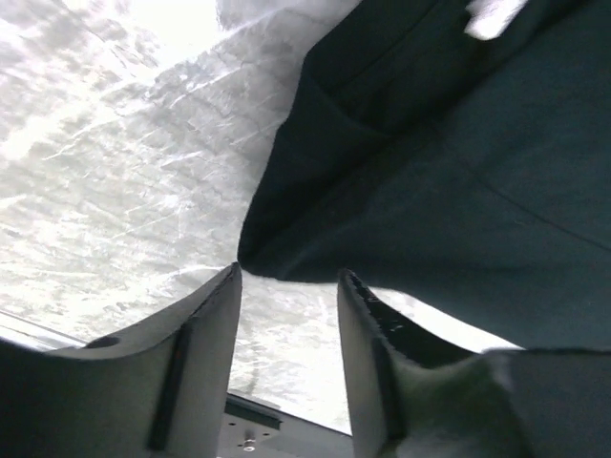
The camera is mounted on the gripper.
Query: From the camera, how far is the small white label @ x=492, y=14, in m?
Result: I'd say 0.116 m.
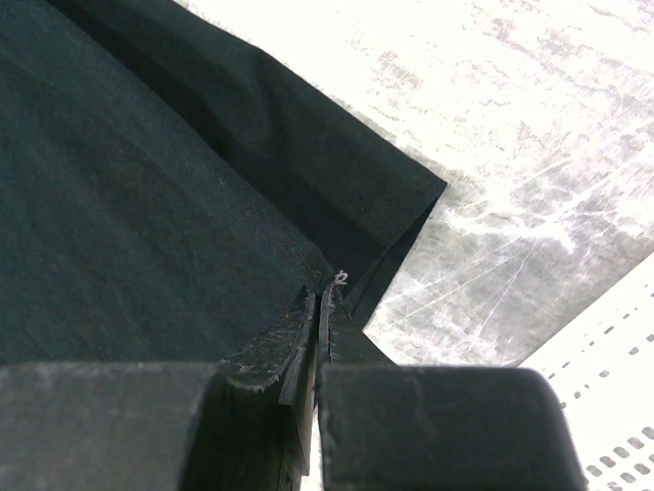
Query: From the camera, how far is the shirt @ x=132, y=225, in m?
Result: I'd say 0.229 m.
